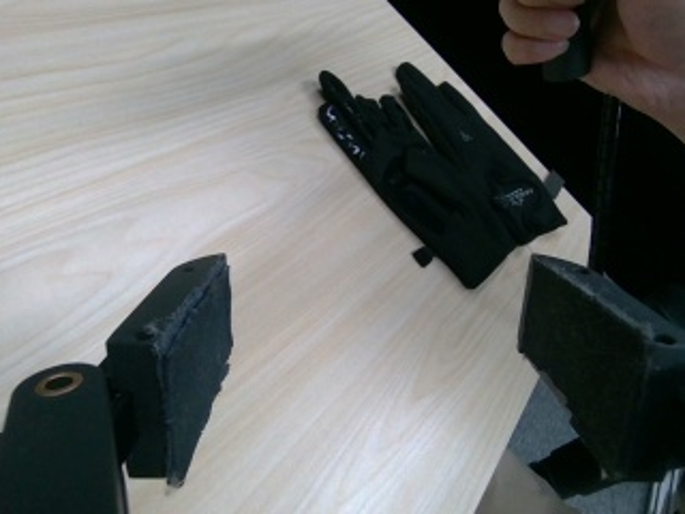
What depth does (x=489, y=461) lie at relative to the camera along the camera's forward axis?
0.974 ft

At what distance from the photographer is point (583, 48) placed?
0.248 metres

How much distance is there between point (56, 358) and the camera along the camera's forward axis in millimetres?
210

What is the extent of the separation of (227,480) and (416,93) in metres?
0.373

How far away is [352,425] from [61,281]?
0.171 meters

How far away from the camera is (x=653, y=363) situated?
0.227 feet

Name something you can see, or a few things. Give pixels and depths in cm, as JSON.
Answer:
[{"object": "black gloves", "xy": [439, 174], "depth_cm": 39.9}]

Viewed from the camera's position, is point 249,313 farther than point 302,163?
No

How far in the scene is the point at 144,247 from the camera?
10.09 inches

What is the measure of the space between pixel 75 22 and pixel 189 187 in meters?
0.144

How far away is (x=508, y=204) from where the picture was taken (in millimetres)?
429

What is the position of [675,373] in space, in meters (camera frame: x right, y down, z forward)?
(0.050, 0.017, 0.069)

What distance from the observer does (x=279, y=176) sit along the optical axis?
32.9cm

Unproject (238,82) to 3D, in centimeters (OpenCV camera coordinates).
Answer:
(-8.0, -13.5, 35.6)

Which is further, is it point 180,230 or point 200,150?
point 200,150

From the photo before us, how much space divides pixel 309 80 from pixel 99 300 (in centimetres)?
26.0

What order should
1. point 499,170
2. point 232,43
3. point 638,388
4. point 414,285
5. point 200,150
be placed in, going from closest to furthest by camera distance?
point 638,388, point 200,150, point 414,285, point 232,43, point 499,170

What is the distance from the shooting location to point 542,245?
446 millimetres
